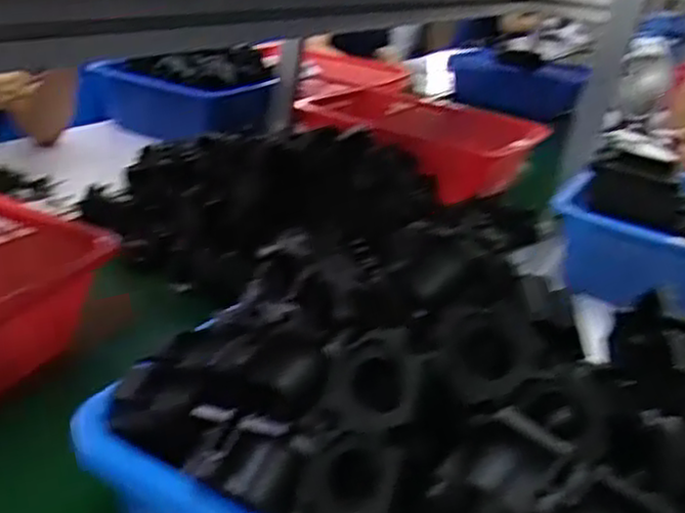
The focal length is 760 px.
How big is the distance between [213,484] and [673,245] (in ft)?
2.321

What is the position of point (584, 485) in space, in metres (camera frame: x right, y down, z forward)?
(0.097, 0.094, 0.328)

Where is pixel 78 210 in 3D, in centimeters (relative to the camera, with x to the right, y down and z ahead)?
(-35.9, -6.3, 99.3)

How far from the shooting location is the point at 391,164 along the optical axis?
1063mm

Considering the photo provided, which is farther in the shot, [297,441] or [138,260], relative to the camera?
[138,260]

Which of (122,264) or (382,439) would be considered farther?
(122,264)

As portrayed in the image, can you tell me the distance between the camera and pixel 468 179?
4.601 ft

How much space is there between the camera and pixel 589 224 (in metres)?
0.985

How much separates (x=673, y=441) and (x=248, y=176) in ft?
2.258

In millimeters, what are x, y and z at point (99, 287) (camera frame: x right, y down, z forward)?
(-287, 36, 866)

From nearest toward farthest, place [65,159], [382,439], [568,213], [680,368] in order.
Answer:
[382,439]
[680,368]
[568,213]
[65,159]

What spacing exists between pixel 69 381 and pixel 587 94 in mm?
919

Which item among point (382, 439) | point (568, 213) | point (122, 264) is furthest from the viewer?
point (568, 213)

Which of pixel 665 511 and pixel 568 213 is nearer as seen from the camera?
pixel 665 511

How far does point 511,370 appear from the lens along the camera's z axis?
41.2 cm

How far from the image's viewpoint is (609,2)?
1.164 metres

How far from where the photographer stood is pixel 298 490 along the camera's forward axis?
0.379 m

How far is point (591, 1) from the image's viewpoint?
1181mm

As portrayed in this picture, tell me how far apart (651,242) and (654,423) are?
0.619 meters

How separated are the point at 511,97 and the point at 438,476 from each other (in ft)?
5.666

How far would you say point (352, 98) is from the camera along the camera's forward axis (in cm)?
161.0

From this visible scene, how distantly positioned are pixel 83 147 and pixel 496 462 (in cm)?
112.9

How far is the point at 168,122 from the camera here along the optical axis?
1.357 m
